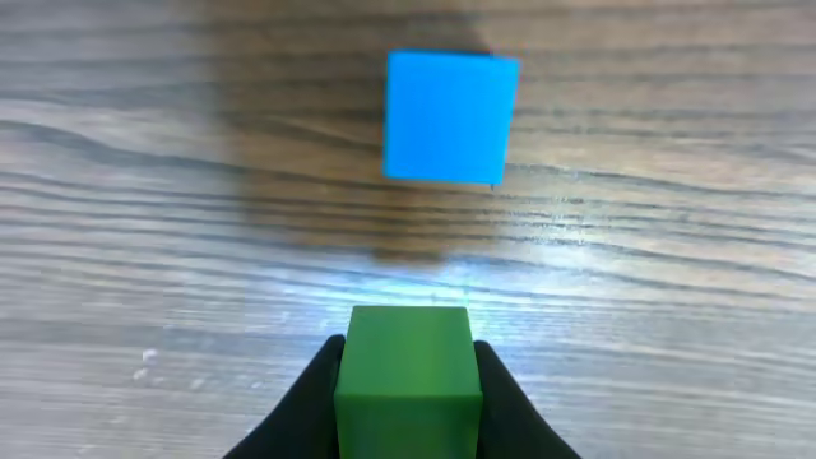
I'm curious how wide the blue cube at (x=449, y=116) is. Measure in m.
Roughly 0.024 meters
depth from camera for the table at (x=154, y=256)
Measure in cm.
Roughly 12.2 centimeters
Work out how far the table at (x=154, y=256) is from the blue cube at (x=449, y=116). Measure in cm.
Roughly 9.7 centimeters
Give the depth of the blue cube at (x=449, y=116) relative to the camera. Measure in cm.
Roughly 8.0 centimeters
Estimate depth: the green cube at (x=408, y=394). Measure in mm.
Roughly 74 millimeters
